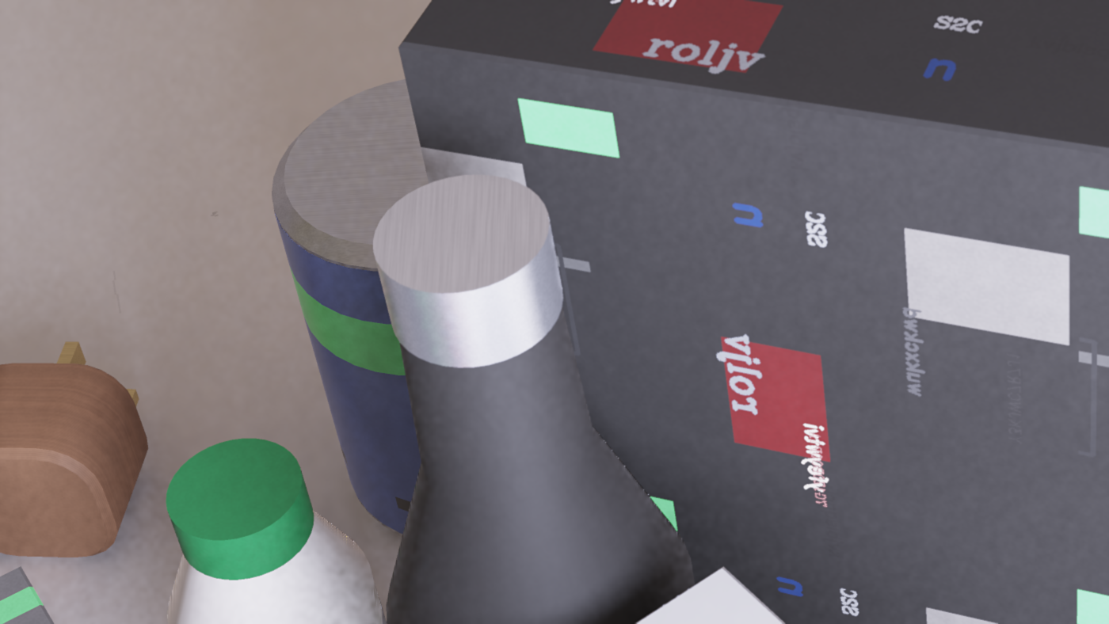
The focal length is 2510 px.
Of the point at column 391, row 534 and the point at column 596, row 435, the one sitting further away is the point at column 391, row 534.
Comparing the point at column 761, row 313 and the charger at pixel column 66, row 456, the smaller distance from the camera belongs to the point at column 761, row 313.
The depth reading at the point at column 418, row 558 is 18 in.
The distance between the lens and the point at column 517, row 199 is 17 in.
